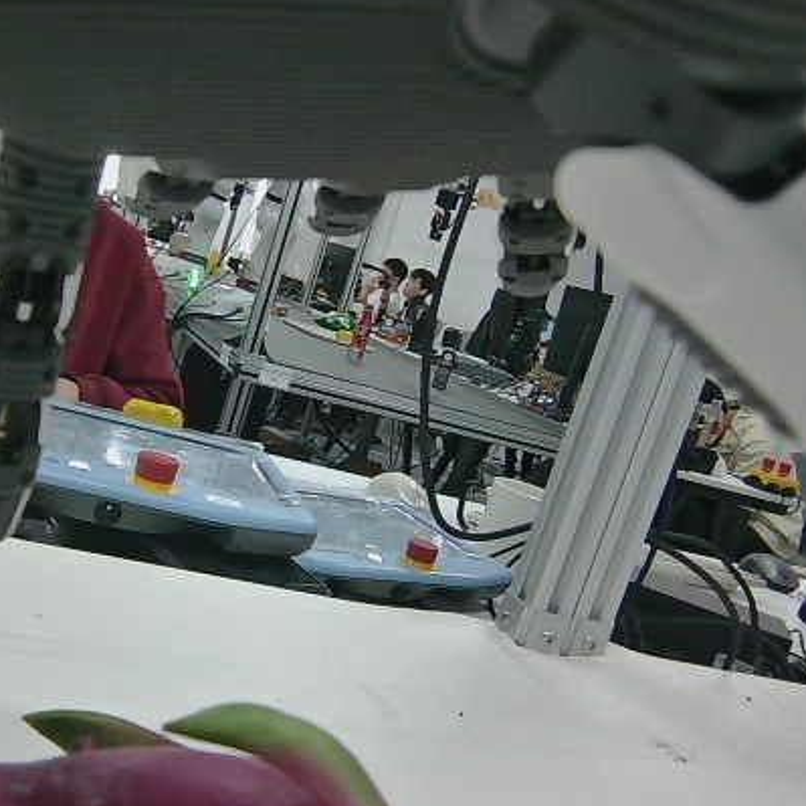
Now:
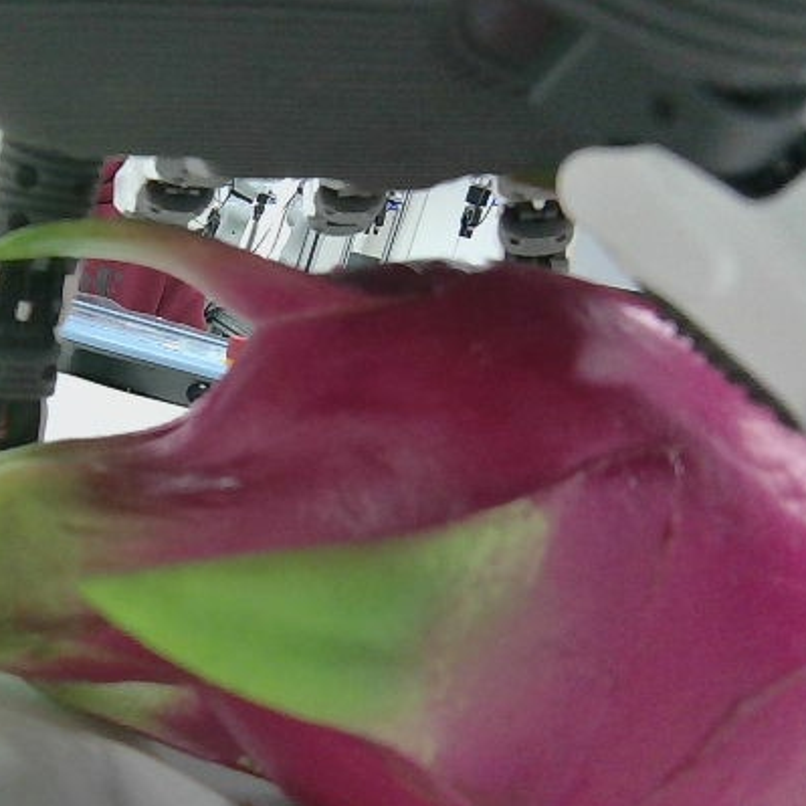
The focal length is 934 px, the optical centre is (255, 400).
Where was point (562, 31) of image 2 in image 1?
on the gripper
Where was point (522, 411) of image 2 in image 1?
out of view
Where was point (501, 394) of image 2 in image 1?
out of view
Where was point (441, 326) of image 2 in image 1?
out of view
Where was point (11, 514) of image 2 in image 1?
out of view
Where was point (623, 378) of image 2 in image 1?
out of view
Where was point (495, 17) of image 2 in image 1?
on the gripper
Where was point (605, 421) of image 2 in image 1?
out of view
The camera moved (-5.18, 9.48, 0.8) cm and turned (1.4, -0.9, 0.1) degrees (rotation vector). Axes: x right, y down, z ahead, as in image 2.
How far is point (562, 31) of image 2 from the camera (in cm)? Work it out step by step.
In image 1: it moves with the camera, so can't triangulate
Depth by eye ≈ 7.6 cm
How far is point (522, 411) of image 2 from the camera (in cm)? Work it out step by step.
In image 1: out of view, so can't triangulate
Depth by eye ≈ 11.0 cm
